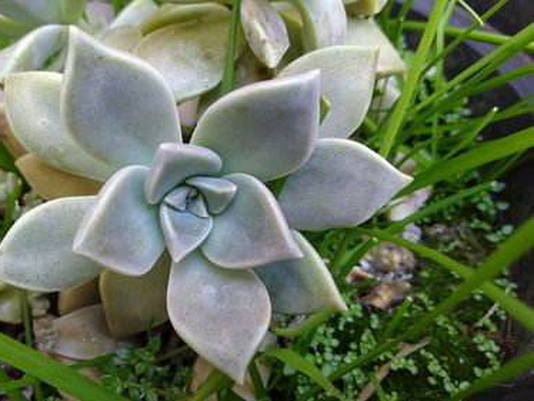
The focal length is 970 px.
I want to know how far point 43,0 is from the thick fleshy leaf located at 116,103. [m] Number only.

0.068

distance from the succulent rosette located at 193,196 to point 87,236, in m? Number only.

0.039

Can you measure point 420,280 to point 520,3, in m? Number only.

0.101

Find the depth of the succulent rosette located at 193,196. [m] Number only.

0.254

